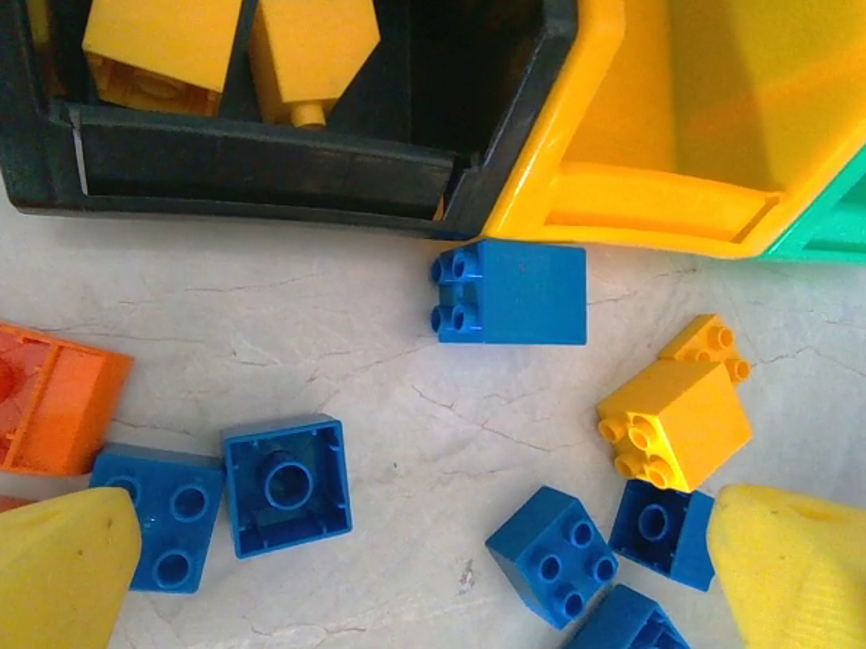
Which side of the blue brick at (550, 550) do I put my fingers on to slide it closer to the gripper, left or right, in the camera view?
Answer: Right.
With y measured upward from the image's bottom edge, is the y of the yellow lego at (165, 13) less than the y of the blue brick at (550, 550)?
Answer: No.
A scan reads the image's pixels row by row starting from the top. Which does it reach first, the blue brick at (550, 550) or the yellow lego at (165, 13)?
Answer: The yellow lego.
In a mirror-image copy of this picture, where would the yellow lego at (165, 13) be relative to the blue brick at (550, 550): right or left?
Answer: Right.
